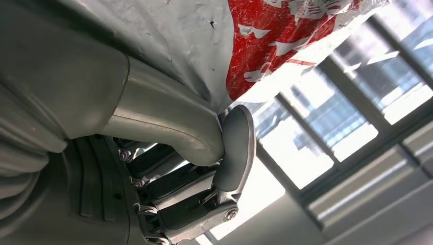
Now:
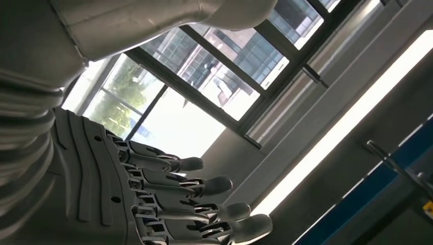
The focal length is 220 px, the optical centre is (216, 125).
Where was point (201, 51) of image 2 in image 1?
[274, 103]
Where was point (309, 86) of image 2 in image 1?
[399, 167]
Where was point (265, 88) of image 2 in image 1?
[340, 158]
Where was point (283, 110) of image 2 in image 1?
[359, 188]
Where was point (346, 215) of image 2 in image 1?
out of view
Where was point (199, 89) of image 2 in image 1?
[262, 139]
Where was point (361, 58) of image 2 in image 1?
out of view
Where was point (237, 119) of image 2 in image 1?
[299, 187]
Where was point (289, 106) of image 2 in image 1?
[368, 185]
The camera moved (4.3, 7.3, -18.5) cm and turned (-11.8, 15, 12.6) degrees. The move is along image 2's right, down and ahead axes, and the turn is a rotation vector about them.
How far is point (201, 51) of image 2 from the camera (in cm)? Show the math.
Match in image 1: (274, 103)
Lens distortion: small
Without the rotation = (274, 103) rotated by (11.8, -15, -12.6) degrees = (205, 51)
Parallax in x = 205 - 201 = 4 px, too small to triangulate
Depth by eye: about 257.5 cm
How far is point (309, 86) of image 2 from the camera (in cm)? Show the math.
Match in image 1: (399, 167)
Lens distortion: small
Without the rotation = (399, 167) rotated by (11.8, -15, -12.6) degrees = (317, 90)
Parallax in x = 317 - 309 = 8 px, too small to triangulate
Depth by eye: about 272.0 cm
